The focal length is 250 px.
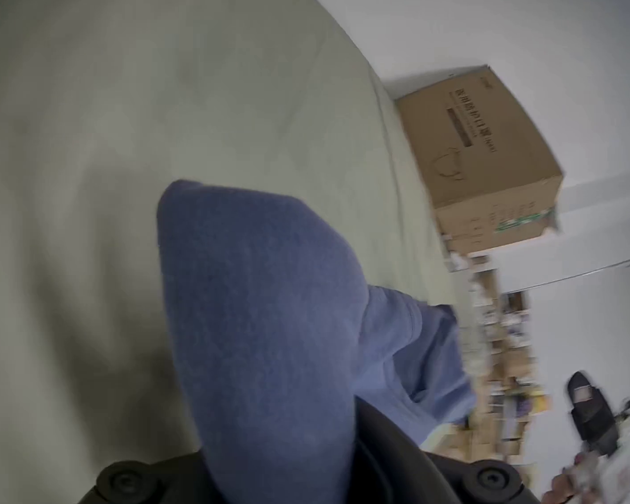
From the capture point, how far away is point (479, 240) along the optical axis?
958 millimetres

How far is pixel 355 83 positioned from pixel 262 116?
1.206ft

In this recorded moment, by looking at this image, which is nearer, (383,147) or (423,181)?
(383,147)

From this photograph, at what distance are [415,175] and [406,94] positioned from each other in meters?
0.58

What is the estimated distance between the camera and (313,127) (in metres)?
0.20

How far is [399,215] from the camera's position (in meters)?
0.36

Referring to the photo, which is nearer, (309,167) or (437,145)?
(309,167)

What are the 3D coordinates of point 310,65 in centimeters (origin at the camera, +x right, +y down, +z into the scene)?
(-0.3, -21.9, 24.6)

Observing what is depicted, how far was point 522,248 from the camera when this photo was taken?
6.649 feet

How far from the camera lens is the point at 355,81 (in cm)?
41.3

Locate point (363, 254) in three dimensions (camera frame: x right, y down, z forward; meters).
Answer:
(0.042, 0.002, 0.216)

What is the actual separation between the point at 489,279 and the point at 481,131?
1.19 m

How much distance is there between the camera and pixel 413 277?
0.35 metres

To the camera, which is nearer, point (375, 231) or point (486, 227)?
point (375, 231)

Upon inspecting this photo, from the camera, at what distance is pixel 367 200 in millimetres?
259

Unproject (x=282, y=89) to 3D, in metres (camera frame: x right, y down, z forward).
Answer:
(-0.025, -0.131, 0.177)

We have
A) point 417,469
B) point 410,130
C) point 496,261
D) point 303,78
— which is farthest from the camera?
point 496,261

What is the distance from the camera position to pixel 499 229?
0.85m

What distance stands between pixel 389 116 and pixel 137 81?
0.70 m

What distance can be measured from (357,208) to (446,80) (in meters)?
1.10

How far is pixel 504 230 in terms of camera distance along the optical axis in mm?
861

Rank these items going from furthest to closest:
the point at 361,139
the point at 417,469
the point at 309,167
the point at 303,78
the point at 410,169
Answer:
the point at 410,169
the point at 361,139
the point at 303,78
the point at 309,167
the point at 417,469

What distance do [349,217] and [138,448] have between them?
20.4 centimetres
